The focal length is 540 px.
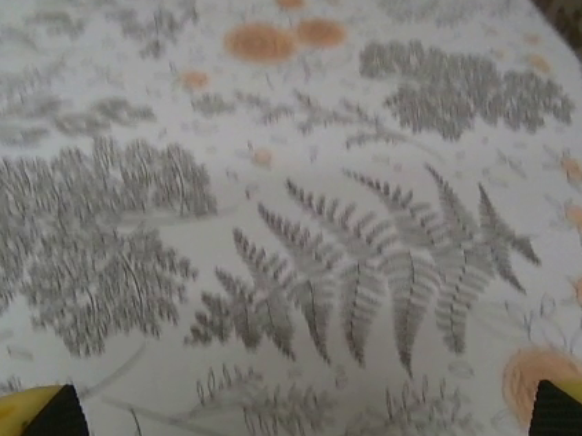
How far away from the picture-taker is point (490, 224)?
0.25 m

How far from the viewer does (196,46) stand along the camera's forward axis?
307mm

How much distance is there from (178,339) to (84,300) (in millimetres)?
38

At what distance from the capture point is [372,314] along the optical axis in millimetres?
212

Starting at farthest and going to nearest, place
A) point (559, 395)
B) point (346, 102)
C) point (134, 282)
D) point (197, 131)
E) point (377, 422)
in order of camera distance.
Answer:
point (346, 102), point (197, 131), point (134, 282), point (377, 422), point (559, 395)

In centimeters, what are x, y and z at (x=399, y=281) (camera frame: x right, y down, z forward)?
(4.5, 2.6, 22.3)

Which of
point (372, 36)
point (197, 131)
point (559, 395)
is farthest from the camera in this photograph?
point (372, 36)

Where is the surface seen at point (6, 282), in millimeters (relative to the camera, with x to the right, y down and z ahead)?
(-106, 24, 202)

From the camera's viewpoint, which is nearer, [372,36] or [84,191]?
[84,191]

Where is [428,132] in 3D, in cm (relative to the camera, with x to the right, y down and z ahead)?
(7.3, -4.6, 28.4)

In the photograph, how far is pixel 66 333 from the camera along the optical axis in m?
0.19

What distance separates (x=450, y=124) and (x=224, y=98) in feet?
0.40

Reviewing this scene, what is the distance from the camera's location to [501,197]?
0.854ft

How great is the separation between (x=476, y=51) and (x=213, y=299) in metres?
0.24

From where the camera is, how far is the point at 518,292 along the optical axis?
22.7cm

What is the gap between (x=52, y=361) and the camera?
186mm

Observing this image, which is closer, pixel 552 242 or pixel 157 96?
pixel 552 242

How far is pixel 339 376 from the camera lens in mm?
194

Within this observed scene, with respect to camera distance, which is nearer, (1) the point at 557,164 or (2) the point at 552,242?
(2) the point at 552,242

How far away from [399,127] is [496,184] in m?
0.06

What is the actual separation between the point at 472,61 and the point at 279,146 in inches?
5.96

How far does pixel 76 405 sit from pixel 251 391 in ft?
0.33

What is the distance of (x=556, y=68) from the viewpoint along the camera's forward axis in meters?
0.34
